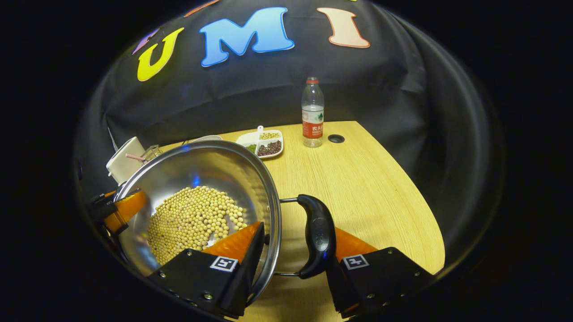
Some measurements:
[INFO] the spot at pixel 309,112 camera distance (centimeters): 35.3
[INFO] the spot at pixel 319,146 depth estimate (centimeters): 42.0
[INFO] lens-to-spot at pixel 241,132 distance (centimeters): 54.7
[INFO] nearest pick (the spot at pixel 210,194, the spot at pixel 245,86): spot at pixel 210,194
[INFO] the spot at pixel 268,146 depth estimate (centimeters): 43.2
[INFO] the spot at pixel 380,103 camera range (centimeters): 46.2
